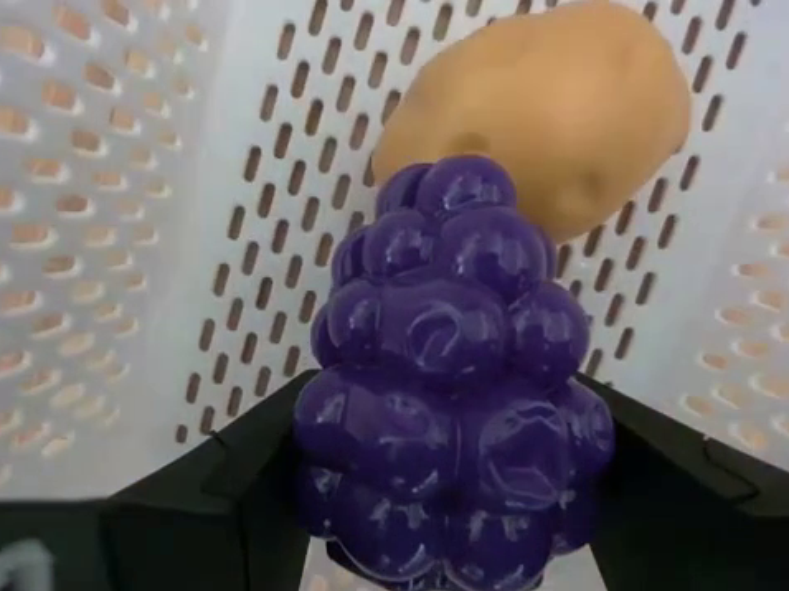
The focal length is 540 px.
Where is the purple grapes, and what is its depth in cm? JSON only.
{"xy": [446, 364], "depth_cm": 6.2}
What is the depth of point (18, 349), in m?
0.101
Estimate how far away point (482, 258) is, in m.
0.068
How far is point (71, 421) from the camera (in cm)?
12.2
